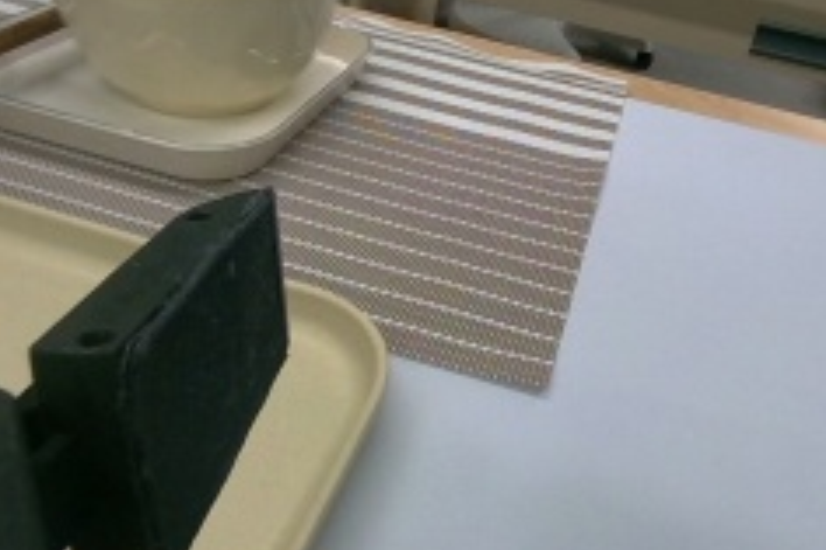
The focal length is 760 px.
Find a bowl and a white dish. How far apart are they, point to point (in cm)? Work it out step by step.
Bowl: pixel (197, 29), depth ≈ 27.9 cm
White dish: pixel (218, 148), depth ≈ 27.8 cm
Gap across the image ≈ 4.5 cm
Depth gap = 27.9 - 27.8 = 0.1 cm
Straight-line distance = √(gap across the image² + depth gap²) = √(4.5² + 0.1²) = 4.5 cm
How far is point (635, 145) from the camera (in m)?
0.37
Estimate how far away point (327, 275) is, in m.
0.25
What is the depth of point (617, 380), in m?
0.23
